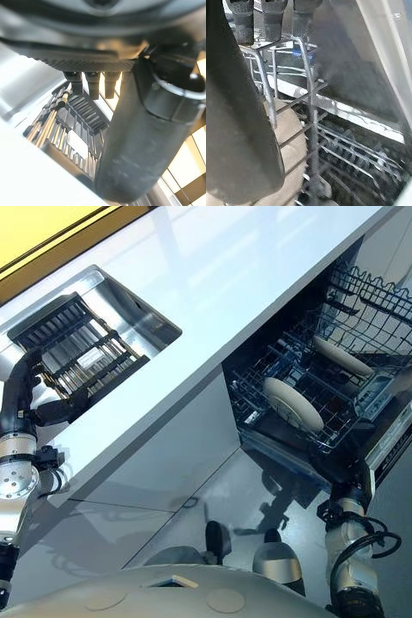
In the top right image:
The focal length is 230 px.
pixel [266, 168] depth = 84 mm
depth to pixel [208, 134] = 64 mm
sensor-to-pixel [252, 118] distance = 72 mm
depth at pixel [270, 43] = 171 mm
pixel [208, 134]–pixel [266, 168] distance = 29 mm
